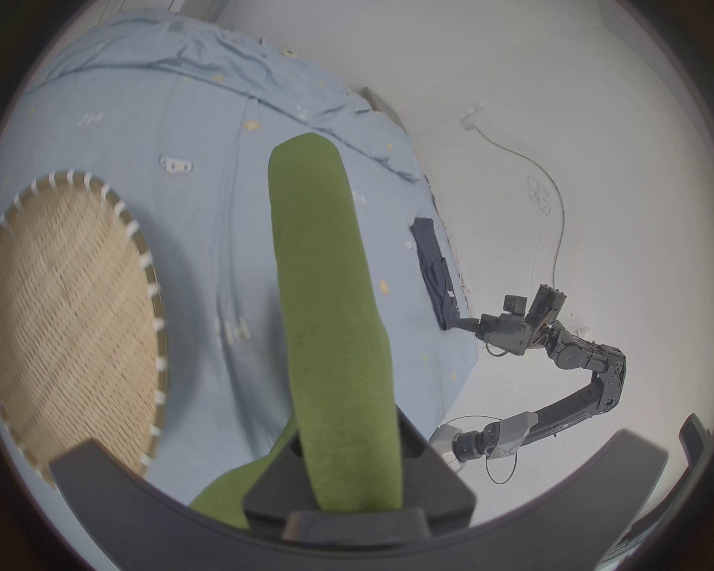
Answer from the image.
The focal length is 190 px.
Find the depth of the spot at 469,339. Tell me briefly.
Somewhere near 32.8 in.
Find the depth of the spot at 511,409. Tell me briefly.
Somewhere near 28.4 in.
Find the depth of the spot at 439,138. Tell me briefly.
Somewhere near 40.1 in.
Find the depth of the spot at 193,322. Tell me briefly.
Somewhere near 6.8 in.
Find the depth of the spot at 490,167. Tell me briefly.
Somewhere near 32.7 in.
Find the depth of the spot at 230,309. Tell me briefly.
Somewhere near 8.2 in.
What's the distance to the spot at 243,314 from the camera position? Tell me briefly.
Roughly 8.6 in from the viewpoint.
